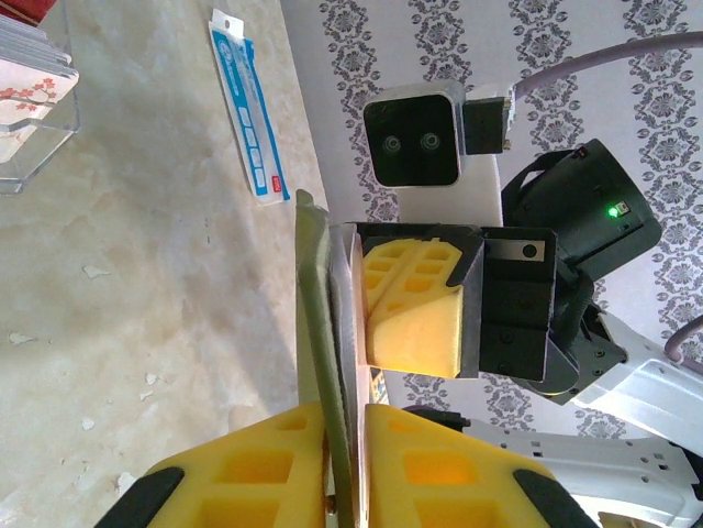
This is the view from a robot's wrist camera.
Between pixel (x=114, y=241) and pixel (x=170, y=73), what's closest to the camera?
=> pixel (x=114, y=241)
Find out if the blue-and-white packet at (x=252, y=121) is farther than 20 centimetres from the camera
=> yes
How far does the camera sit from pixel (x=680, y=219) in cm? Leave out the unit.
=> 59.9
